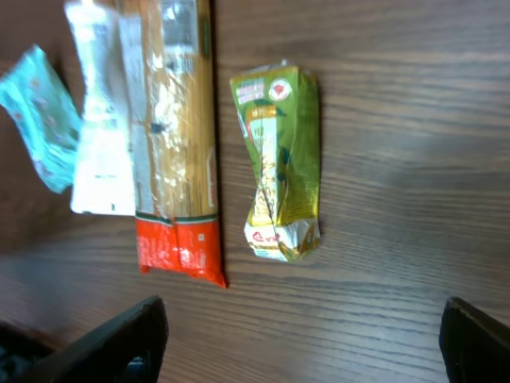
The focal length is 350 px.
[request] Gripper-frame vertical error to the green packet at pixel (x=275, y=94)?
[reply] up: 3.4 cm
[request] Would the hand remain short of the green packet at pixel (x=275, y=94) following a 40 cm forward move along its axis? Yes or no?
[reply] no
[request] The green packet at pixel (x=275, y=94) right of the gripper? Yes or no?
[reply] no
